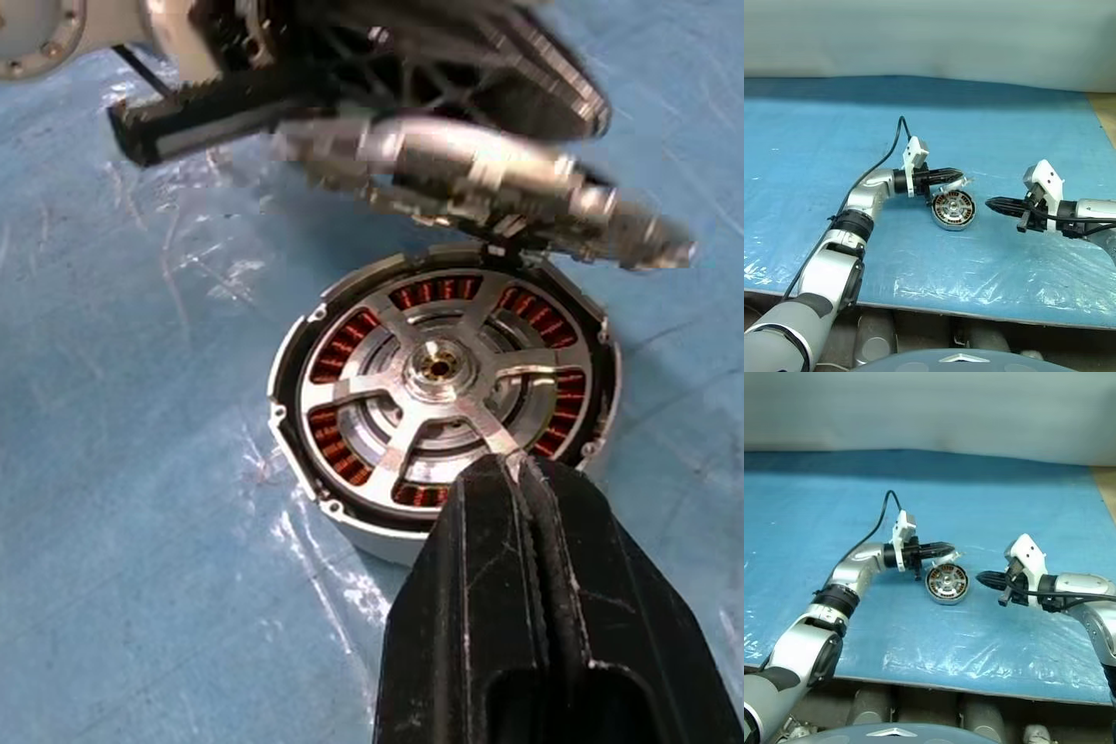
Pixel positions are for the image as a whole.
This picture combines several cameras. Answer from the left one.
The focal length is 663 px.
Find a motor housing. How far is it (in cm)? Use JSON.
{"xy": [359, 501], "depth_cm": 15.9}
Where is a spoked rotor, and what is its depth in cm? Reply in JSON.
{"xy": [439, 359], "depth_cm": 17.2}
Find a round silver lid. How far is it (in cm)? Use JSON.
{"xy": [482, 176], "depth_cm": 11.4}
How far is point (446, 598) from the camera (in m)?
0.068
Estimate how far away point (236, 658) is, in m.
0.174
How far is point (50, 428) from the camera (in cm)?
22.8
